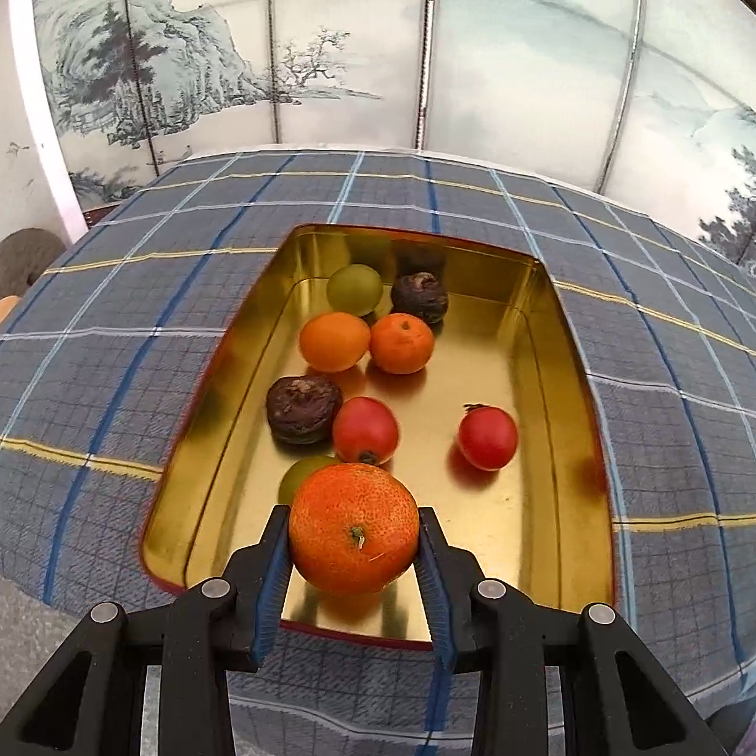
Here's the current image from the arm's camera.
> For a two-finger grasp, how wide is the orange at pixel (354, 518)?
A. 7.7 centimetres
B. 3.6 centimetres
B. 3.6 centimetres
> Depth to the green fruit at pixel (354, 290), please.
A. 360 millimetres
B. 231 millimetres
B. 231 millimetres
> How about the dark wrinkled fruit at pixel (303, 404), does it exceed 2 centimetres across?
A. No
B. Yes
B. Yes
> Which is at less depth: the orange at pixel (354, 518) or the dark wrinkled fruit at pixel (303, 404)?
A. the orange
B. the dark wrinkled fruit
A. the orange
